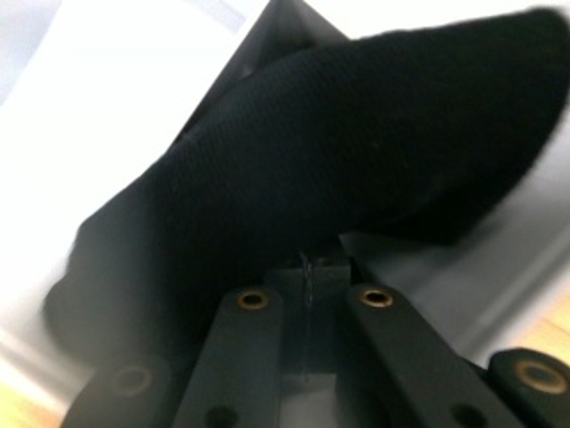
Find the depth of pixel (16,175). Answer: The camera is 129 mm from pixel (16,175).
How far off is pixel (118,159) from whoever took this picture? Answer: Around 129 mm.
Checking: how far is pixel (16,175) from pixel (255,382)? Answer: Roughly 125 mm in a straight line.
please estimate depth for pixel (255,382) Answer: The depth is 51 mm.
